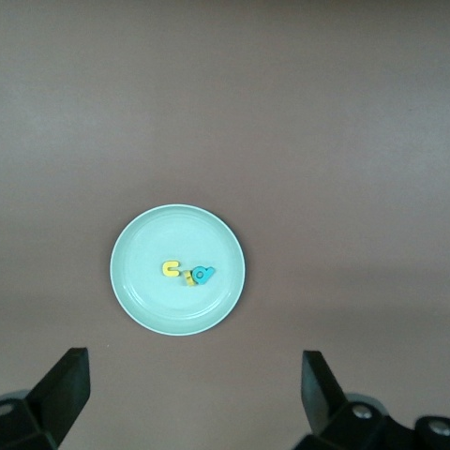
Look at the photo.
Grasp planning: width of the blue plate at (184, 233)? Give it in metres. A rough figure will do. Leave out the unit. 0.20
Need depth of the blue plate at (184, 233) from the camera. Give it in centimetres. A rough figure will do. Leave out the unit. 55
